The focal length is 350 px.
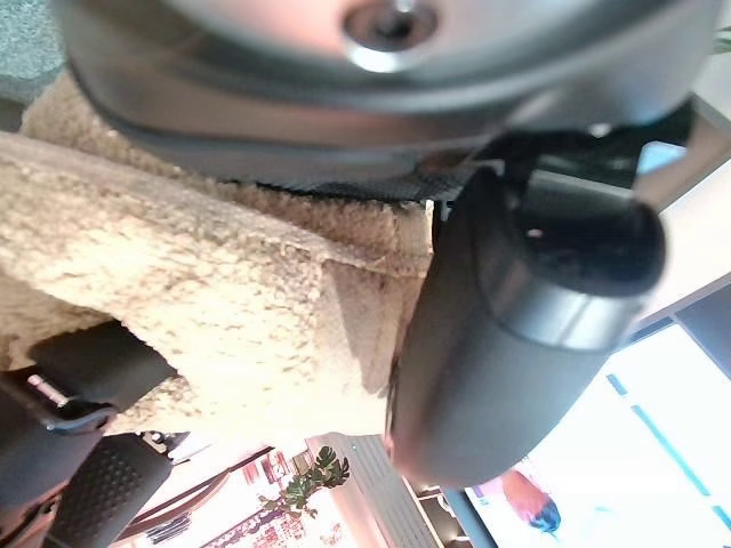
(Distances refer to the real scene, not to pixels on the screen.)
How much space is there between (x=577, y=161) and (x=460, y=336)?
1.36 inches

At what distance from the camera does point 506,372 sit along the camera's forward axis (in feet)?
0.204

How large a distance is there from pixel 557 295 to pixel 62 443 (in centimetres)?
11.3

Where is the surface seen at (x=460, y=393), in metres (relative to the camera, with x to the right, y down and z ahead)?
(0.017, 0.022, 0.070)

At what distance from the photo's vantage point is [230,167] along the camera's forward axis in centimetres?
6.5

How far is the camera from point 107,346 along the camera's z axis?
8.6cm

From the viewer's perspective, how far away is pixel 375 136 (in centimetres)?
5.5

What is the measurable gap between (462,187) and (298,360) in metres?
0.055

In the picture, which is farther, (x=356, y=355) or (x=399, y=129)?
(x=356, y=355)

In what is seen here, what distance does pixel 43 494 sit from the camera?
82 mm

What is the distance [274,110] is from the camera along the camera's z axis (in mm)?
52

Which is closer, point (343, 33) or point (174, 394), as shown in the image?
point (343, 33)

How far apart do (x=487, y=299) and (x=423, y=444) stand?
4.7cm

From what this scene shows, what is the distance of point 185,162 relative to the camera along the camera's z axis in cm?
6.4

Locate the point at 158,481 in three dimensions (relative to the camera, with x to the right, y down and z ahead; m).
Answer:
(-0.102, 0.089, 0.158)

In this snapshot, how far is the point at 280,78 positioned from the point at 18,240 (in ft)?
0.254

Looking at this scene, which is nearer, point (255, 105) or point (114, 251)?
point (255, 105)

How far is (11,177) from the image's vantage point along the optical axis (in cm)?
7.6

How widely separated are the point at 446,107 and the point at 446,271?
1.13 inches

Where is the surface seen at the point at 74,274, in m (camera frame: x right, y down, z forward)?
(-0.071, -0.003, 0.079)

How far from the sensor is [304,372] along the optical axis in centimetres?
8.7
